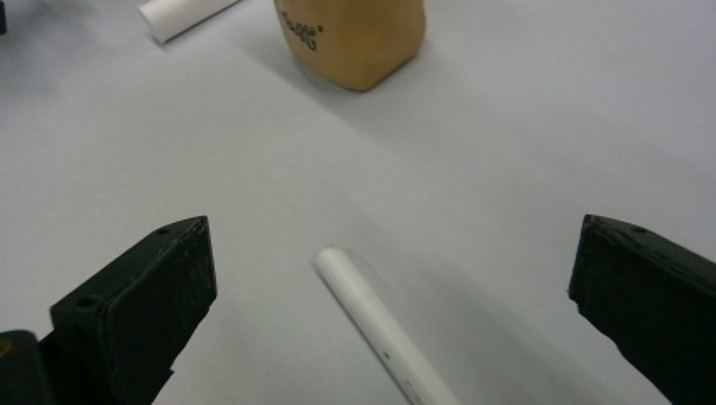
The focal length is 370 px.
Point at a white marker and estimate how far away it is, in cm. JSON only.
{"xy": [419, 380], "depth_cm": 12.0}
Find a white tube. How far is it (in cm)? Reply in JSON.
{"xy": [173, 16], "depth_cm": 24.5}
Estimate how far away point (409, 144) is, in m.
0.182
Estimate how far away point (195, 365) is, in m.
0.142
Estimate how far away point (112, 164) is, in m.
0.203
